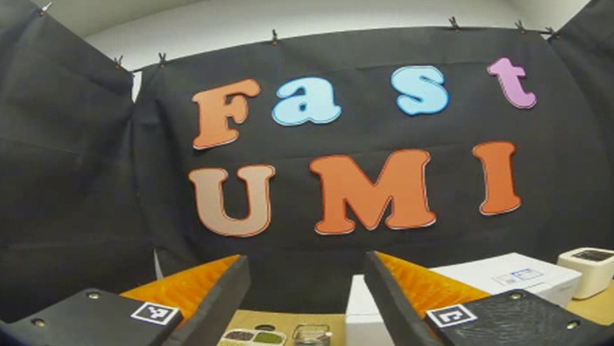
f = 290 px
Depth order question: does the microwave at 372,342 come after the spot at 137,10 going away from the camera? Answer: No.
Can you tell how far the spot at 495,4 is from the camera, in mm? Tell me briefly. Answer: The spot at 495,4 appears at a camera distance of 1521 millimeters.
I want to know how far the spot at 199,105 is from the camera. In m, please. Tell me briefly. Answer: Seen from the camera, the spot at 199,105 lies at a depth of 1.108 meters.
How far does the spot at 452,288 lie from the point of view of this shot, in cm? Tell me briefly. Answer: The spot at 452,288 is at a depth of 10.6 centimeters.
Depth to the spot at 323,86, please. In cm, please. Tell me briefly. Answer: Along the camera's viewing axis, the spot at 323,86 is 100.6 centimeters out.
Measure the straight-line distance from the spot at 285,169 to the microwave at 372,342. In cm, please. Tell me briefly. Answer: From the spot at 285,169 to the microwave at 372,342 it is 66.3 centimeters.
